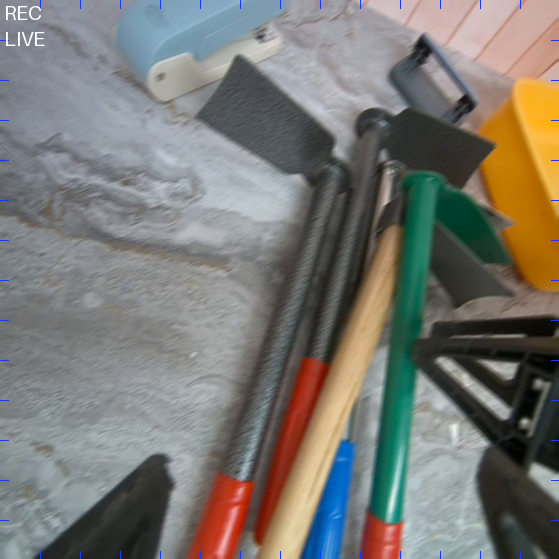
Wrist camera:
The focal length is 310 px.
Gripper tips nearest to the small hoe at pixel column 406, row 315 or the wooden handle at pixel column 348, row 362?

The closer one is the wooden handle.

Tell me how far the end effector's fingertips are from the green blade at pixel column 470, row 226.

Approximately 25.1 cm.

